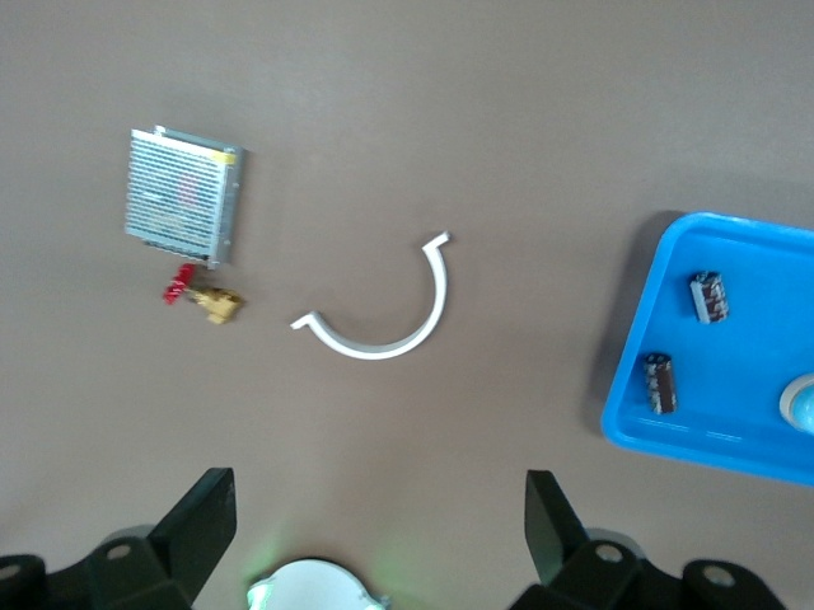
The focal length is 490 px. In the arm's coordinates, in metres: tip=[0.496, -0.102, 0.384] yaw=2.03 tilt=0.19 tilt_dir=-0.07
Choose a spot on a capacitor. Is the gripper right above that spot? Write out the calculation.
Capacitor: pixel (656, 362)
Where the gripper would land: (435, 279)
Offset right in the picture ≈ 0.232 m
Offset up in the picture ≈ -0.087 m
Picture right, in the arm's axes = (cos(yaw), sin(yaw)) = (cos(2.03), sin(2.03)) = (-0.443, 0.896)
Picture up, in the arm's axes = (-sin(yaw), cos(yaw)) = (-0.896, -0.443)
Move = offset right × picture right + offset up × picture up = 0.232 × (-0.443, 0.896) + (-0.087) × (-0.896, -0.443) = (-0.025, 0.246) m
New position = tip + move = (0.496, -0.102) + (-0.025, 0.246) = (0.471, 0.144) m
Distance to move = √((-0.025)² + 0.246²) = 0.247 m
Lined up (within 0.02 m)? 0.247 ≥ 0.02, so no
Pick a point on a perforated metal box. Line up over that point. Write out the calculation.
Perforated metal box: pixel (185, 177)
Where the gripper would land: (435, 279)
Offset right in the picture ≈ -0.254 m
Offset up in the picture ≈ 0.111 m
Picture right, in the arm's axes = (cos(yaw), sin(yaw)) = (cos(2.03), sin(2.03)) = (-0.443, 0.896)
Picture up, in the arm's axes = (-sin(yaw), cos(yaw)) = (-0.896, -0.443)
Move = offset right × picture right + offset up × picture up = -0.254 × (-0.443, 0.896) + 0.111 × (-0.896, -0.443) = (0.013, -0.277) m
New position = tip + move = (0.496, -0.102) + (0.013, -0.277) = (0.509, -0.379) m
Distance to move = √(0.013² + (-0.277)²) = 0.277 m
Lined up to begin with (within 0.02 m)? 0.277 ≥ 0.02, so no
